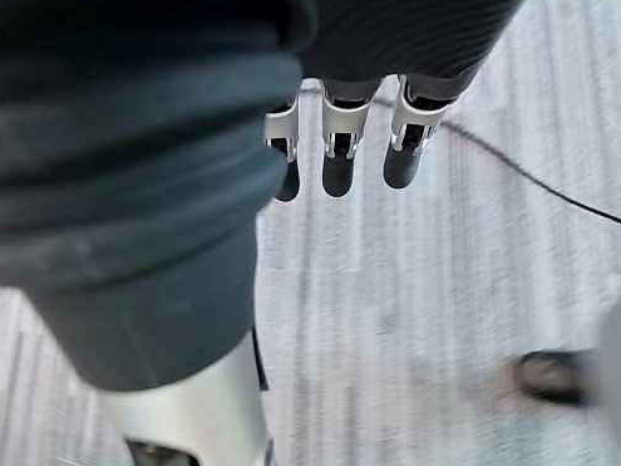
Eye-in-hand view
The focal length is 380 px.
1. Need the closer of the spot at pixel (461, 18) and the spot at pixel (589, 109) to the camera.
the spot at pixel (461, 18)
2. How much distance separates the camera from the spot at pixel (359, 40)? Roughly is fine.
72mm
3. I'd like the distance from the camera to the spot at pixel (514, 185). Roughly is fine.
558mm
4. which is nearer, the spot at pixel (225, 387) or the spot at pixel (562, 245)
the spot at pixel (225, 387)
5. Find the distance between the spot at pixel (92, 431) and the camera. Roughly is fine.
756mm
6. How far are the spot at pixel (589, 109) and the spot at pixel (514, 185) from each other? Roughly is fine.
143mm
